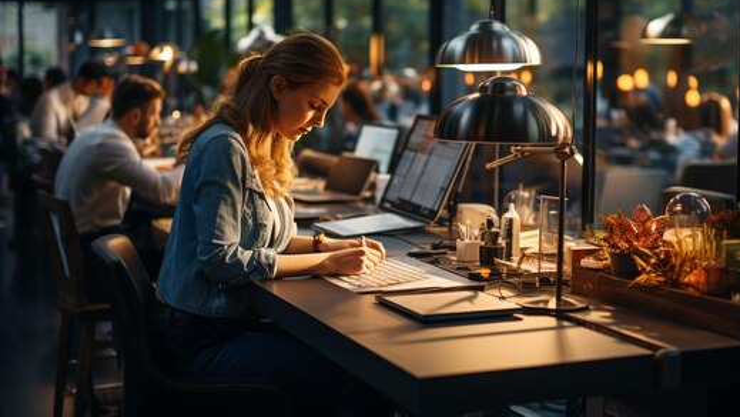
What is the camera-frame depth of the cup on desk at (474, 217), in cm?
393.2
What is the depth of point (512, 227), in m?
3.423
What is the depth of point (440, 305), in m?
2.701
